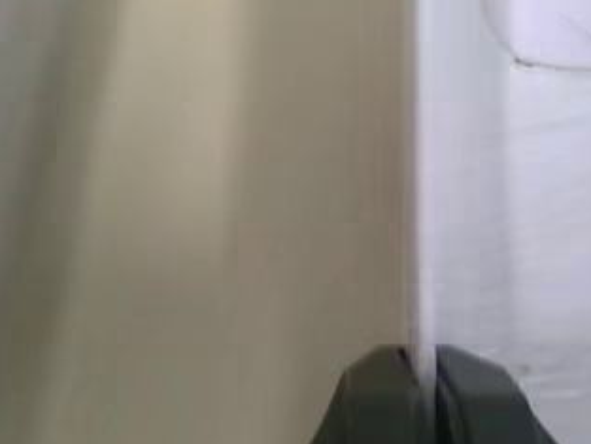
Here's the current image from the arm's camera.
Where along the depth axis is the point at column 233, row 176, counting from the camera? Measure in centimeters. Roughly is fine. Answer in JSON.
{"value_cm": 13}
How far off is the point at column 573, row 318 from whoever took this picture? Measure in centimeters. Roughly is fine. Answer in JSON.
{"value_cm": 11}
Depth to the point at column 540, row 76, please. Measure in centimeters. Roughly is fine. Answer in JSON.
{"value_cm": 12}
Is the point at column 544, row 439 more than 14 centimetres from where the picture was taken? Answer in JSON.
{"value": false}
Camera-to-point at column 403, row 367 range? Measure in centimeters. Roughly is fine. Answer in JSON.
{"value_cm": 8}
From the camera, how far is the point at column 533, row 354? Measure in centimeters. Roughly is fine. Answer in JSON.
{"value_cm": 10}
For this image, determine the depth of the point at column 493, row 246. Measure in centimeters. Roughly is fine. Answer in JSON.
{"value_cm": 11}
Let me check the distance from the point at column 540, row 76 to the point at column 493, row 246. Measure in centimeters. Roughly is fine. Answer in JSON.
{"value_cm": 3}
